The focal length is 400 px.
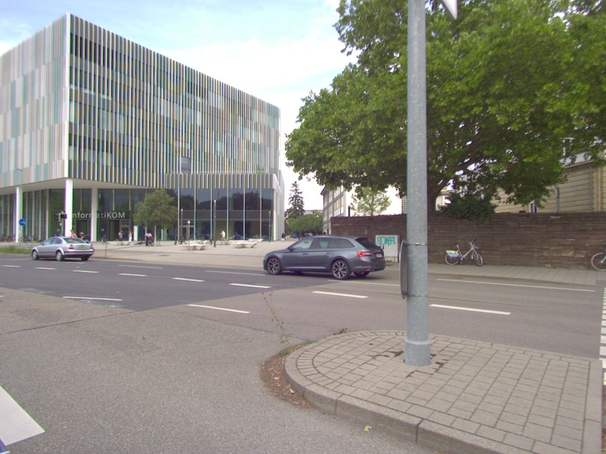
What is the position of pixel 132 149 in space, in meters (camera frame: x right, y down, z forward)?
(-24.11, -10.63, 54.69)

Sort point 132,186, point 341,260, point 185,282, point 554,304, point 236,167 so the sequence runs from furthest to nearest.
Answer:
1. point 236,167
2. point 132,186
3. point 341,260
4. point 185,282
5. point 554,304

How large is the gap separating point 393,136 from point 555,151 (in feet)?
17.1

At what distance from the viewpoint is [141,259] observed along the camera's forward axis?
83.3 feet

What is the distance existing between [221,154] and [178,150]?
970 centimetres

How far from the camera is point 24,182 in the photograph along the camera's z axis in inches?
2084

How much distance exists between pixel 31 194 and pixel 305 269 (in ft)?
211

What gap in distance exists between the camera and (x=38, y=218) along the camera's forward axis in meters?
60.0

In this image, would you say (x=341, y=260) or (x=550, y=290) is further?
(x=341, y=260)

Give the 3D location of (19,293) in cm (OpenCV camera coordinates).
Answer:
(-709, 161, 958)

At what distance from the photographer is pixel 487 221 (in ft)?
59.3

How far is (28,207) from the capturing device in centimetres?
6310

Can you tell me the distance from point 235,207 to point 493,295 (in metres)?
51.8

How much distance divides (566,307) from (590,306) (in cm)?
74

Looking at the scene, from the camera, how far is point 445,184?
2212 cm

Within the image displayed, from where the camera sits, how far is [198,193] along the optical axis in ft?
195

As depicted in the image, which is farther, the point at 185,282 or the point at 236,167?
the point at 236,167

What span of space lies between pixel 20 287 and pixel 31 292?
135cm

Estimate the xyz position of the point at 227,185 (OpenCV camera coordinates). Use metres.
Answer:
(-11.42, -6.17, 59.49)

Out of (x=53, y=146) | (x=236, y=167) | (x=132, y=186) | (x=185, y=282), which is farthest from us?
(x=236, y=167)

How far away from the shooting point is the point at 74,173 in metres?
48.1

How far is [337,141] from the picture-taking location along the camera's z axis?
19.0 meters

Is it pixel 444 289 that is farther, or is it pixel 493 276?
pixel 493 276
